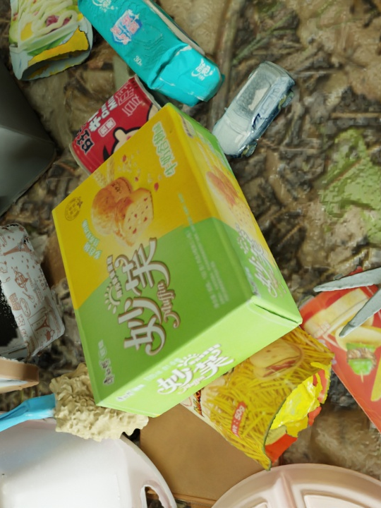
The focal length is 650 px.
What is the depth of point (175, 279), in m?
0.496
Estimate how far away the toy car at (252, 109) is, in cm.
57.6
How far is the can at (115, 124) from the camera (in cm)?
60.6
